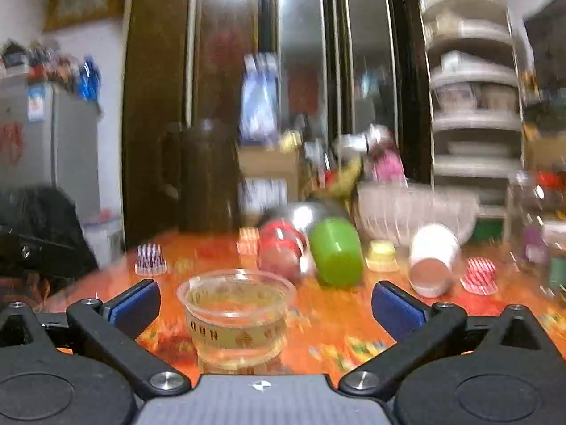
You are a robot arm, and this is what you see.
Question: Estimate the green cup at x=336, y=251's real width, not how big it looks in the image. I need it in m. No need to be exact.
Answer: 0.06 m

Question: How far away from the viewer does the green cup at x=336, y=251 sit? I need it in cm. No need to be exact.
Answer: 40 cm

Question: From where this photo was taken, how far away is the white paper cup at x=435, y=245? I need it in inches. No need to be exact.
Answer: 15 in

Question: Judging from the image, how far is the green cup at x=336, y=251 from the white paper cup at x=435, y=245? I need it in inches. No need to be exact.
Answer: 5 in

